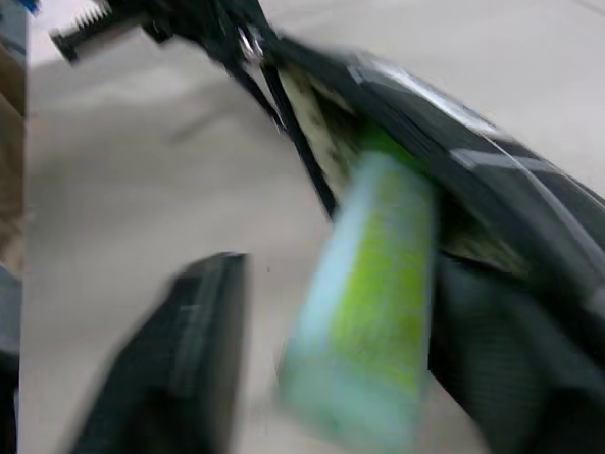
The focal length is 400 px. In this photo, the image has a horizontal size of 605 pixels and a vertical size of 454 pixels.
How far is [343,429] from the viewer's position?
3.06 inches

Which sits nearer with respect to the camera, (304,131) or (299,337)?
(299,337)

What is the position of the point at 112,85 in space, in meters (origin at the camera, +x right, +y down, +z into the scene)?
(-0.149, -0.112, 0.312)

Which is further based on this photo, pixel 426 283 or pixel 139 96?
pixel 139 96

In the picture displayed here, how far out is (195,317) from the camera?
0.066m

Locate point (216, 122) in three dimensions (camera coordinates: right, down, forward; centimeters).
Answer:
(-5.6, -6.8, 26.3)

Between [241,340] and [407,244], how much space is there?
0.043 m

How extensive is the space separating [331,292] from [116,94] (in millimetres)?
289

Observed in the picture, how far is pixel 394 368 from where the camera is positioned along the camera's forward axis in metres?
0.075

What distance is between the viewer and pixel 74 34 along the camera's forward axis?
185mm

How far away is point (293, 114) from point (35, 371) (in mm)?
175

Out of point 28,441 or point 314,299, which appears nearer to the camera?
point 314,299

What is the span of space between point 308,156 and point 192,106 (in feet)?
0.586

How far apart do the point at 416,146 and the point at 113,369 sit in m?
0.075

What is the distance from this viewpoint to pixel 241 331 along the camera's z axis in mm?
92

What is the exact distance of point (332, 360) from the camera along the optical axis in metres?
0.074

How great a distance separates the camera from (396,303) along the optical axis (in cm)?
8.1

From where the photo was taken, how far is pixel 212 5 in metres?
0.167

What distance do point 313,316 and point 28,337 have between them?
190mm

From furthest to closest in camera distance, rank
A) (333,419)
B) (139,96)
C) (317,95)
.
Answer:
(139,96) > (317,95) > (333,419)

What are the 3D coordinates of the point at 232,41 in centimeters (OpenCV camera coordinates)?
(-3.0, -7.8, 16.9)

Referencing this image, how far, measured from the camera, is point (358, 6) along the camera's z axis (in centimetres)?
31.6

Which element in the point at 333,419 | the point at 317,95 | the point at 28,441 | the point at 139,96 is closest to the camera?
the point at 333,419
